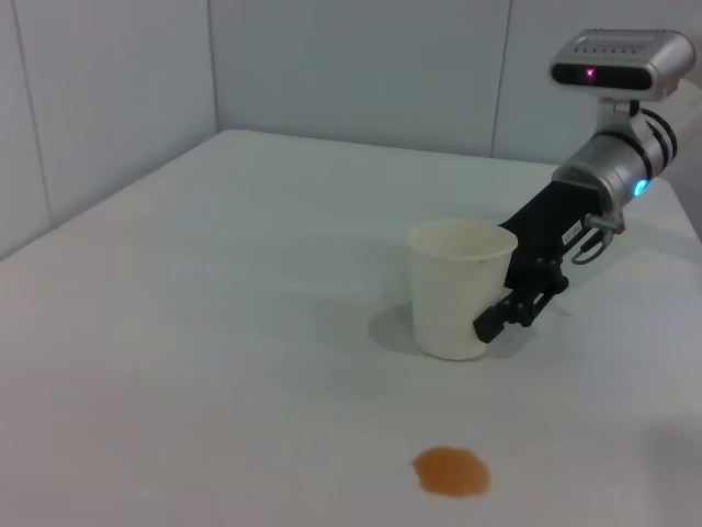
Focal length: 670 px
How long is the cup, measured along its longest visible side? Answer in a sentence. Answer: I'd say 96 mm.
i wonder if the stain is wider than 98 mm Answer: no
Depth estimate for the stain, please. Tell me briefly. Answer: 362 mm, roughly.
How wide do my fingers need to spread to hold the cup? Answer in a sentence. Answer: My estimate is 59 mm.
